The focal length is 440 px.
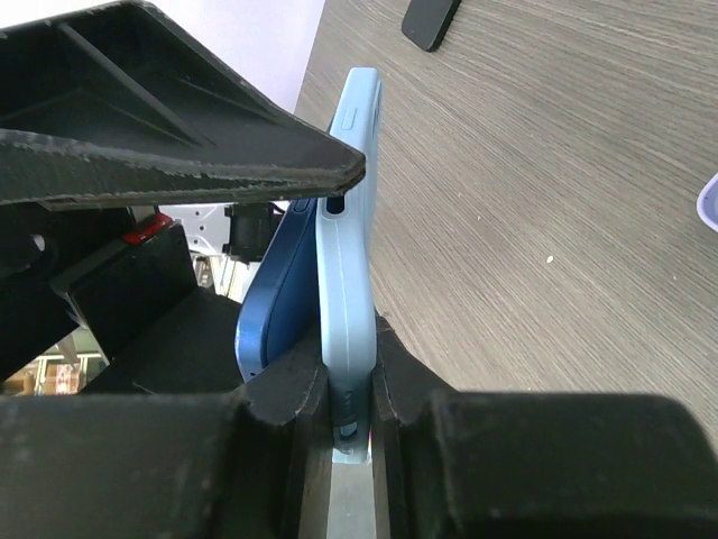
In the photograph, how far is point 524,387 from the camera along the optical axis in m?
0.327

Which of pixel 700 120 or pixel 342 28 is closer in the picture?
pixel 700 120

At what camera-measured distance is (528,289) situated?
327 mm

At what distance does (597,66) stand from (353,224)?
0.266 m

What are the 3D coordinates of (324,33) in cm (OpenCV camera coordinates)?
(-5.6, -36.4, 67.4)

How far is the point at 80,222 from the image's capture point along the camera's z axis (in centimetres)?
15.3

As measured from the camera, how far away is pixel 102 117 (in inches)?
4.31

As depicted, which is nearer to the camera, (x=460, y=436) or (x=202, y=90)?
(x=460, y=436)

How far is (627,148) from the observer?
0.876ft

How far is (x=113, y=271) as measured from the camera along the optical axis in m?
0.160

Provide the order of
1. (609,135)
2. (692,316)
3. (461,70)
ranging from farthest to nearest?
(461,70) > (609,135) > (692,316)

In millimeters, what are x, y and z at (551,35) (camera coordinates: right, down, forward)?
(139, -170, 317)

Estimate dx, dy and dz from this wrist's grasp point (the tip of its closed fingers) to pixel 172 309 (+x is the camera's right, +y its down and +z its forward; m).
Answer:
(-0.080, 0.000, 0.042)

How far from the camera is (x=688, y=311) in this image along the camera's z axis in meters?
0.236

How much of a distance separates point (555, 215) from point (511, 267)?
54 mm

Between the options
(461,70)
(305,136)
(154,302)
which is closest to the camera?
(305,136)

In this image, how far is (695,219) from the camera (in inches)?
9.25

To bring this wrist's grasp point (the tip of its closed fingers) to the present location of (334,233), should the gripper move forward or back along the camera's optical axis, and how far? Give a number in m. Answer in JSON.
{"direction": "back", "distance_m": 0.042}

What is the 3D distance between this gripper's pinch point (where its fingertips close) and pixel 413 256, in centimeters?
31.2

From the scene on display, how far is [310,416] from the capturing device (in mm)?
65

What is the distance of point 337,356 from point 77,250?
118 millimetres

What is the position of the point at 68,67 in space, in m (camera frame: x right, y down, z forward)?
(-0.075, -0.052, 0.112)

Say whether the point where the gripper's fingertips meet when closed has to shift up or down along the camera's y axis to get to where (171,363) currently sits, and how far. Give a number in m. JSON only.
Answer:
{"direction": "down", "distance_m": 0.019}

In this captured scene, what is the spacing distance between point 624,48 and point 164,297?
0.302 m

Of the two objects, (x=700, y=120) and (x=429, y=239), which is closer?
(x=700, y=120)

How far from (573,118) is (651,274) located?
11.9 cm

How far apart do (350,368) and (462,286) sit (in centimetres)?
31.0
